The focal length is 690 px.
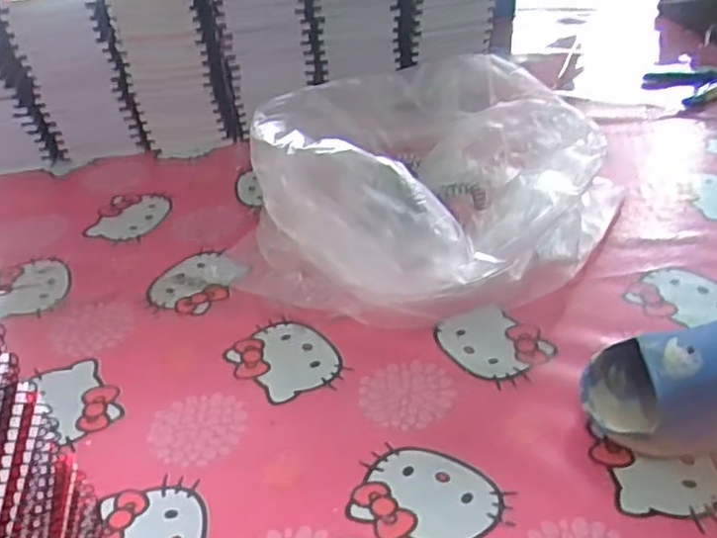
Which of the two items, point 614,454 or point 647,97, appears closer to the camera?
point 614,454

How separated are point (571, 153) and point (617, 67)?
715 mm

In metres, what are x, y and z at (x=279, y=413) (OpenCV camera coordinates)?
(-0.056, 0.102, 0.489)

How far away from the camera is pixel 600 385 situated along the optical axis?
475 millimetres

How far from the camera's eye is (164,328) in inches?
22.43

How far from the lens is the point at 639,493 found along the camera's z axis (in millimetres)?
419

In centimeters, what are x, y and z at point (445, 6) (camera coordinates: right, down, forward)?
(9.4, -28.3, 74.8)

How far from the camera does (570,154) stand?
57.4 cm

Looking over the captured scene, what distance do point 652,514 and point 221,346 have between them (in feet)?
1.064

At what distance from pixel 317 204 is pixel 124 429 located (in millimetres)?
218

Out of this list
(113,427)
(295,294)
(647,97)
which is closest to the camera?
(113,427)

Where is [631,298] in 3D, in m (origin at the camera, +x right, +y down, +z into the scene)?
(0.221, 0.024, 0.561)

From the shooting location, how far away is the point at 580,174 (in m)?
0.555

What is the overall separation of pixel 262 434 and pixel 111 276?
0.243 m

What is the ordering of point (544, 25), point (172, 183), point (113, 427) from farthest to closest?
point (544, 25)
point (172, 183)
point (113, 427)

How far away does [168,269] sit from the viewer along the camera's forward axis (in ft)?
2.069

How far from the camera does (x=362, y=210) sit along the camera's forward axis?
1.771 feet

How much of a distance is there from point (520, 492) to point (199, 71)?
21.66 inches

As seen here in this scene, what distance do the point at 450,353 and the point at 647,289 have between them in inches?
7.11

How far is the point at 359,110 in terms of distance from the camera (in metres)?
0.661

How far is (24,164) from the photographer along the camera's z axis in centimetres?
78.3

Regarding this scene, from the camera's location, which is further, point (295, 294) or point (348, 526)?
point (295, 294)

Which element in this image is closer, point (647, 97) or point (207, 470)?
point (207, 470)
